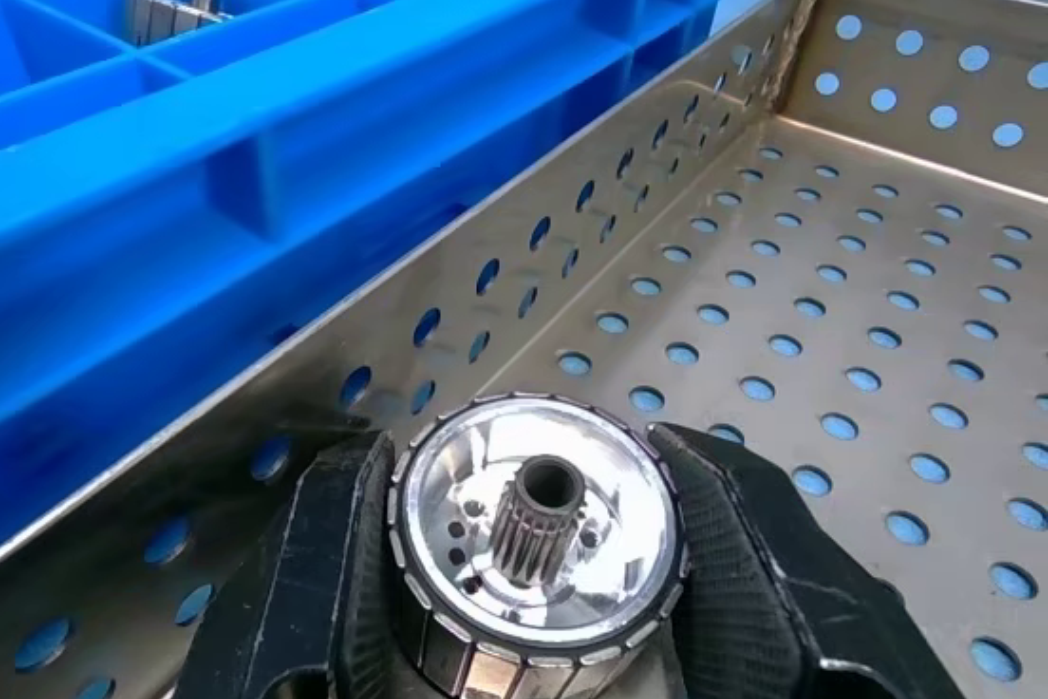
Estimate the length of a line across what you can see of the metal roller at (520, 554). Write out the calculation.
True span ≈ 3.3 cm
Edges: (395, 562), (683, 545)
Span in the image = √((683 - 395)² + (562 - 545)²) = 289 px
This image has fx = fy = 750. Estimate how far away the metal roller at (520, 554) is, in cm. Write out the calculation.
Distance from the camera = focal length × true span / span in the image = 750 × 3.3 / 289 = 8.6 cm
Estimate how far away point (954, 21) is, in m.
0.189
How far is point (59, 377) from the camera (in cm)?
8.3
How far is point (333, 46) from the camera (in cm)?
10.5
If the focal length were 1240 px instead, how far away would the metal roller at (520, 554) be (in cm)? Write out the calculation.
Distance from the camera = focal length × true span / span in the image = 1240 × 3.3 / 289 = 14.2 cm
